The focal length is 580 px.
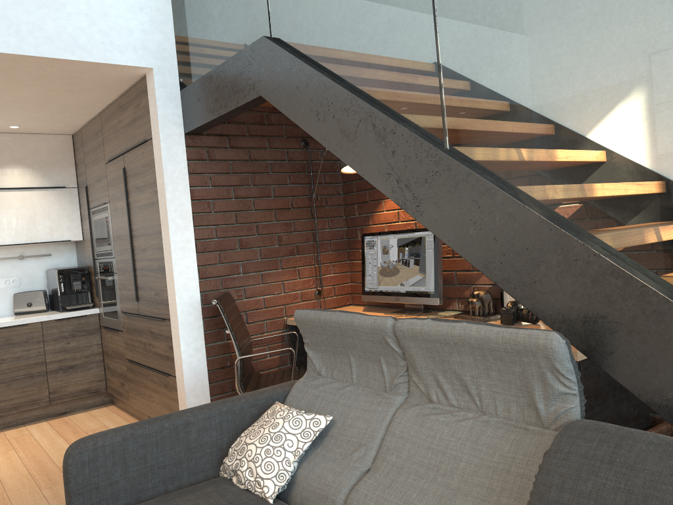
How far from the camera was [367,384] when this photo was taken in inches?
87.0

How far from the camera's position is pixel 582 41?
1580 millimetres

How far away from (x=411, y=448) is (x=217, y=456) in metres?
0.86

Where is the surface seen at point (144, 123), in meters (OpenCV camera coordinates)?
(-1.23, -0.83, 3.74)

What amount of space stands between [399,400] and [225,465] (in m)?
0.72

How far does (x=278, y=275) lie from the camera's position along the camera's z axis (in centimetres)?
402

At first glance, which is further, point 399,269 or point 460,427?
point 399,269

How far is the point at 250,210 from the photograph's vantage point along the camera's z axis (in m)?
3.91

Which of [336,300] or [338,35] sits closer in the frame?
[338,35]

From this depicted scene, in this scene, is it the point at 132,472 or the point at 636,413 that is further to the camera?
the point at 636,413

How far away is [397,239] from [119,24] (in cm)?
211

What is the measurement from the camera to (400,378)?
6.79 feet

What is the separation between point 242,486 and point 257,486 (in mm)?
91

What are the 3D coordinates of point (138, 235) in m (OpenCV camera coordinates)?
(-1.37, -0.12, 4.03)

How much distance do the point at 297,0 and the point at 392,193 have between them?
42.8 inches

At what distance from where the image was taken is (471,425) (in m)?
1.75

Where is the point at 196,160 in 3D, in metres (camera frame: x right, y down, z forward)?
(-0.89, -0.58, 3.70)

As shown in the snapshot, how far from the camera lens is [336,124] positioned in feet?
7.89

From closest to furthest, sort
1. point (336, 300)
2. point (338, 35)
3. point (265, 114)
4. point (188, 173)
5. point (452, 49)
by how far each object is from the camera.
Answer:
point (452, 49) < point (338, 35) < point (188, 173) < point (265, 114) < point (336, 300)

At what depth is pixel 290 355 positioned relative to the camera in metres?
4.05

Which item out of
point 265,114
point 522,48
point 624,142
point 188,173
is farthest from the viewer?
point 265,114

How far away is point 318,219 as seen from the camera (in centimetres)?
424

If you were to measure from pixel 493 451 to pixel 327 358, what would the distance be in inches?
36.7
